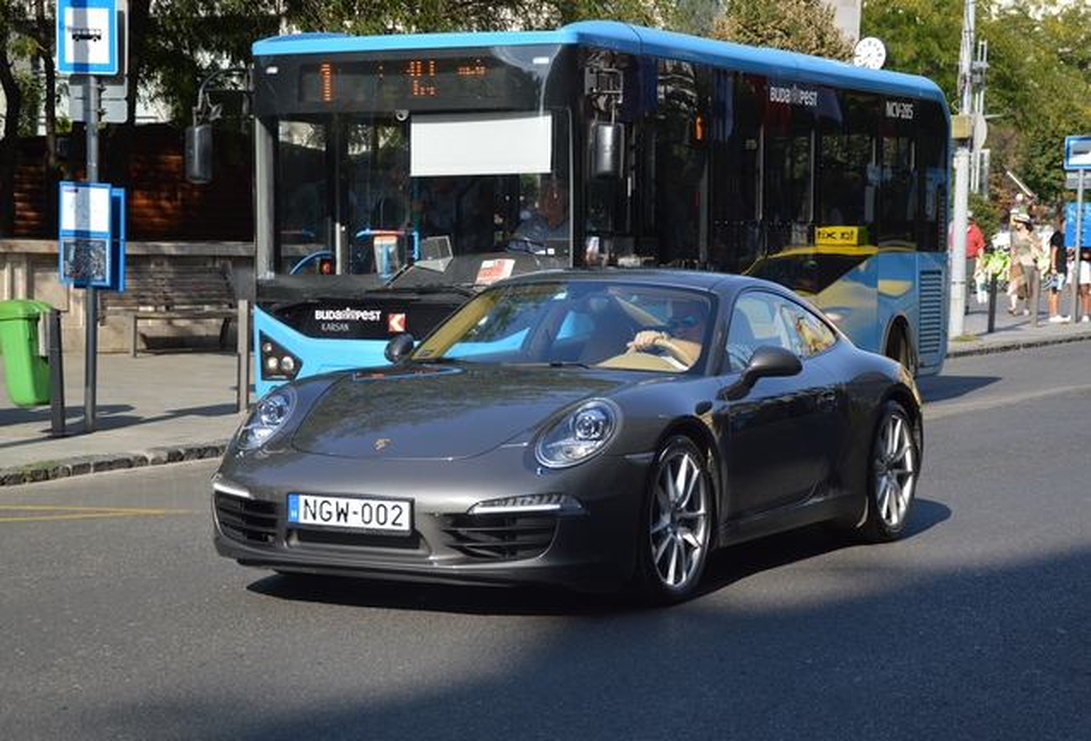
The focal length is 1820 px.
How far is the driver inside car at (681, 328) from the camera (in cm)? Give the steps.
Edge pixels: (628, 342), (699, 357)
Actual size ≈ 31.1 cm
Size in the image = √((699 - 628)² + (357 - 342)²) = 73 px
Depth = focal length × actual size / size in the image = 1820 × 31.1 / 73 = 775.4 cm
